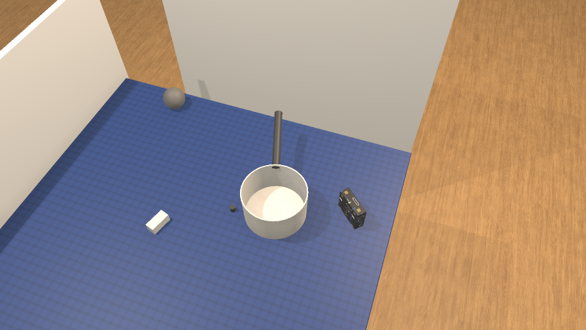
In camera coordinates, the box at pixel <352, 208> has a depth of 116 cm.
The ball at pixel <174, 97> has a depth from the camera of 141 cm.
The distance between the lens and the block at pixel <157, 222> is 119 cm.
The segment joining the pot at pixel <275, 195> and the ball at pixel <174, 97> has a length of 45 cm.
